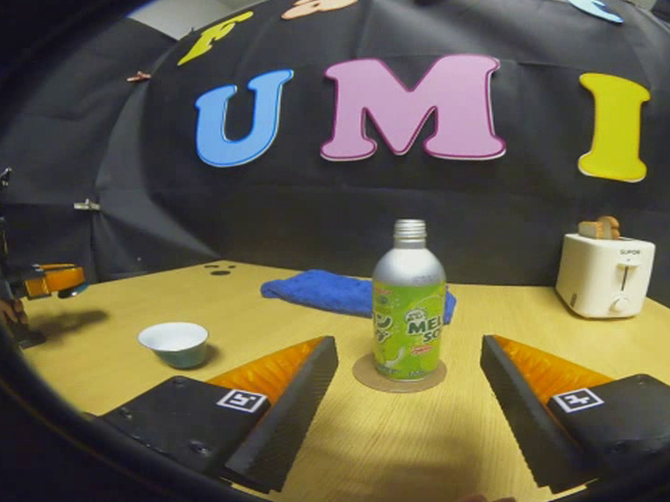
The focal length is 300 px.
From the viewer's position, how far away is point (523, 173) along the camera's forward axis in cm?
43.9

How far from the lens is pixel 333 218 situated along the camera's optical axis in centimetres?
62.3

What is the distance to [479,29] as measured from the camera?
0.377 metres

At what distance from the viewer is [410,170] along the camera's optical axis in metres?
0.526

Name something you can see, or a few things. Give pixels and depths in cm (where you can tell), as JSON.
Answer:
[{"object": "round coaster", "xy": [402, 387], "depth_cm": 24.9}, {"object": "silver water bottle", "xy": [410, 303]}, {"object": "white toaster", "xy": [606, 275], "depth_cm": 28.8}]

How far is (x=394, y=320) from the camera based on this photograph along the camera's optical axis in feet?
0.785

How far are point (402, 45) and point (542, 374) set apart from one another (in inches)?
25.93

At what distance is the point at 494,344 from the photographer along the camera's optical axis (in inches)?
4.76

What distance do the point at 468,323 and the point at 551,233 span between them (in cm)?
28.8

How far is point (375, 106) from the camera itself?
50.8cm

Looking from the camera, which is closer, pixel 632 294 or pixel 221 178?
pixel 632 294

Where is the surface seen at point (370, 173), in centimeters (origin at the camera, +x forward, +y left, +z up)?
(55.8, -6.6, 17.5)

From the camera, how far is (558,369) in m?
0.083

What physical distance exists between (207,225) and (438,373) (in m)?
0.725

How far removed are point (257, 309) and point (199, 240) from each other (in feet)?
1.467

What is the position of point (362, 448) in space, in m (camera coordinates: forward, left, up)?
(0.173, -0.007, -0.169)

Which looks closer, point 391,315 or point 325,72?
point 391,315

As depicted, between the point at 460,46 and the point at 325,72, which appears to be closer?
the point at 460,46
